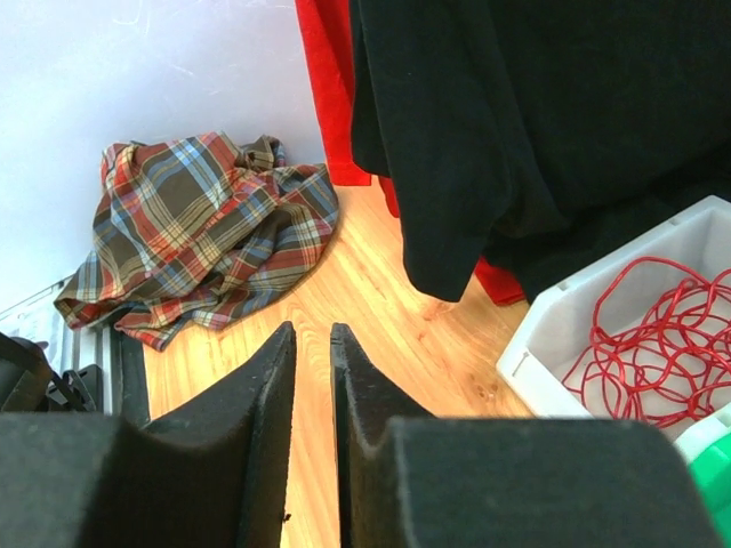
Comparing the black garment seen at x=559, y=117 with the white bin seen at x=717, y=239, the object farther away from the gripper's fingertips is the white bin.
In image terms, the vertical direction the black garment seen at x=559, y=117 must move to reach the plaid cloth seen at x=216, y=219 is down.
Since the plaid cloth seen at x=216, y=219 won't move, the white bin seen at x=717, y=239 must go to the left in the image to meet it.
the depth move for the white bin seen at x=717, y=239 to reach the plaid cloth seen at x=216, y=219, relative to the camera, is farther
